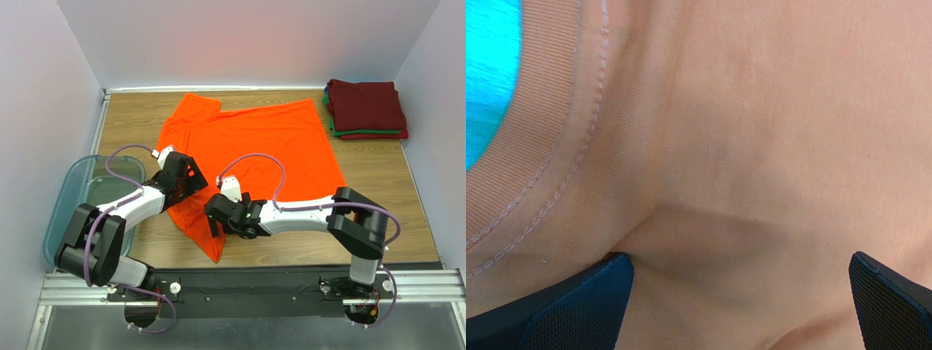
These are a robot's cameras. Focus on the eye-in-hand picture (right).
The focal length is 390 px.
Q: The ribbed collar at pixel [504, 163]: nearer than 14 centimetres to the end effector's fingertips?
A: Yes
